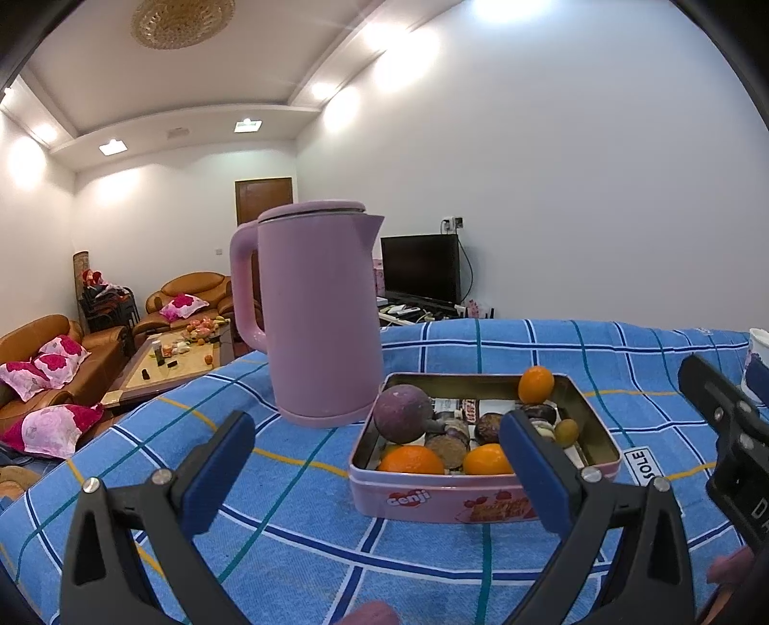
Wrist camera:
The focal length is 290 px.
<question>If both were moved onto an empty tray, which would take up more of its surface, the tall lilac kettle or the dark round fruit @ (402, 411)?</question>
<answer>the tall lilac kettle</answer>
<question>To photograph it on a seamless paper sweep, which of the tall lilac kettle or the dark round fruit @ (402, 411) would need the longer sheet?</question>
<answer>the tall lilac kettle</answer>
